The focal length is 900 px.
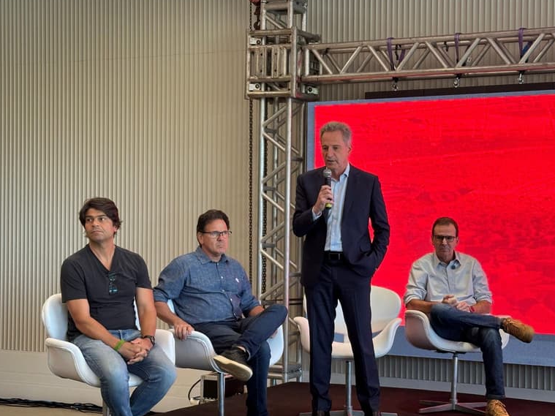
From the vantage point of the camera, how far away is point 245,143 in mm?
7175

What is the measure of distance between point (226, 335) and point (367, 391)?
0.78m

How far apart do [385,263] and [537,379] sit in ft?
4.32

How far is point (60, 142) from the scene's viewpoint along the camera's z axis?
25.5 ft

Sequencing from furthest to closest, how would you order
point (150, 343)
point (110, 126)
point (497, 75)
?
point (110, 126)
point (497, 75)
point (150, 343)

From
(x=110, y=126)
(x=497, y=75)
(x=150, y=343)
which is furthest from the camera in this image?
(x=110, y=126)

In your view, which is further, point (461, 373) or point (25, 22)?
point (25, 22)

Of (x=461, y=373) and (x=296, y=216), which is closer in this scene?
(x=296, y=216)

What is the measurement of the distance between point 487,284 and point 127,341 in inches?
91.7

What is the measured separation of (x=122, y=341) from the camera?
428 centimetres

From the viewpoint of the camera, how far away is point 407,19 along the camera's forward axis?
22.0 feet

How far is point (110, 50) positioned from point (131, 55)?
0.69 feet

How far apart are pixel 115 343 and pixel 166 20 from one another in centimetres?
386

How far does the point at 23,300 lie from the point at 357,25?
3696mm

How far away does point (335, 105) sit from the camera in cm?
658

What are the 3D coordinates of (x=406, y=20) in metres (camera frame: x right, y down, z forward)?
(0.96, -1.39, 6.70)

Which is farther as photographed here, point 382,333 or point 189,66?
point 189,66

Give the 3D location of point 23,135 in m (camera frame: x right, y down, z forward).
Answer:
(-2.20, -0.63, 7.89)

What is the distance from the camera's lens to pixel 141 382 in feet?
14.2

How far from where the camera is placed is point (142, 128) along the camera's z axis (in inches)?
295

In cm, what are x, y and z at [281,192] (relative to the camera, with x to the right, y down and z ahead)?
(3, -12, 689)

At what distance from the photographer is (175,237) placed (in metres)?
7.40

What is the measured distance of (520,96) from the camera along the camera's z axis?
6089mm
